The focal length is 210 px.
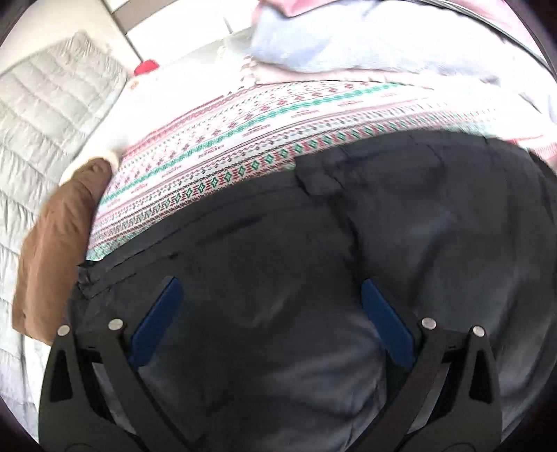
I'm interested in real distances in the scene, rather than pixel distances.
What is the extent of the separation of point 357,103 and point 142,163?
393mm

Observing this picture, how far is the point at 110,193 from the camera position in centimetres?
33.9

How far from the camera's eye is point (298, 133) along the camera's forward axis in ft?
0.860

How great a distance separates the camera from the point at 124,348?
2.01 inches

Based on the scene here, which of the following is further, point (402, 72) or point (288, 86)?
point (288, 86)

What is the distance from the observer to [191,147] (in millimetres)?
320

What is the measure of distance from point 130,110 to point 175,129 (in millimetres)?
498

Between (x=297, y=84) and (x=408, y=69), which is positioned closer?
(x=408, y=69)

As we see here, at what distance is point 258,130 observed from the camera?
288 millimetres

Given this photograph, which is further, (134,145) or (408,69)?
(134,145)

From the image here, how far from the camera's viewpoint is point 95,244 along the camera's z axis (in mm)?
280

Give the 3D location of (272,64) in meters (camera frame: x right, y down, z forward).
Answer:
(0.002, -0.270, 0.302)

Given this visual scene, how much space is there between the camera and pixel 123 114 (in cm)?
62.1

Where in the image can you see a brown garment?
(59,243)

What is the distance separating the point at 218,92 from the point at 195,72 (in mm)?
304

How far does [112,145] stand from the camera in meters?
0.477

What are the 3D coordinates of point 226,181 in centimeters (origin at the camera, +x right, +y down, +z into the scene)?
(-5.5, -4.7, 25.6)

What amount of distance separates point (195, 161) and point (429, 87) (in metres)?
0.407
